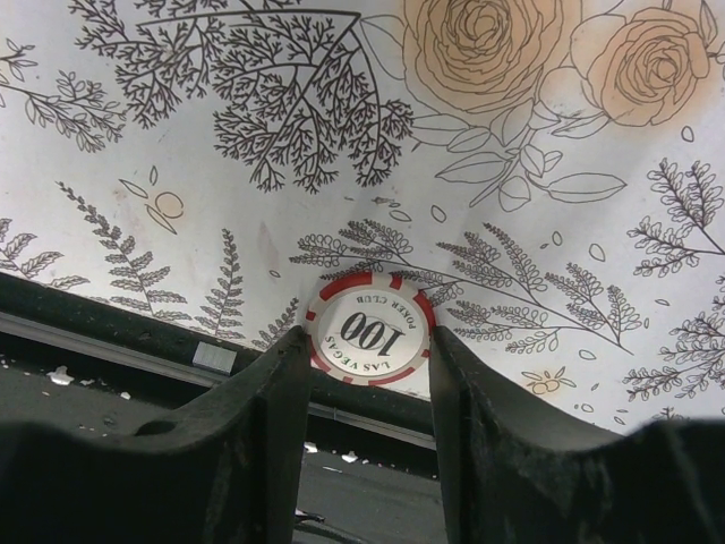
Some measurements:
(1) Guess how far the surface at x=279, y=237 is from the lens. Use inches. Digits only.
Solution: 5.4
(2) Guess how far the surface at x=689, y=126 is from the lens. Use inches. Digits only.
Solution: 4.8
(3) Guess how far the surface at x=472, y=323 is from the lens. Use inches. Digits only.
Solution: 5.9
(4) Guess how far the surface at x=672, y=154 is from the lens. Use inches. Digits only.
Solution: 4.9
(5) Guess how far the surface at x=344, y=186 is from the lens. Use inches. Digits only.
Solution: 5.1
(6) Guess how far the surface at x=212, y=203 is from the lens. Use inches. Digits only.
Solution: 5.2
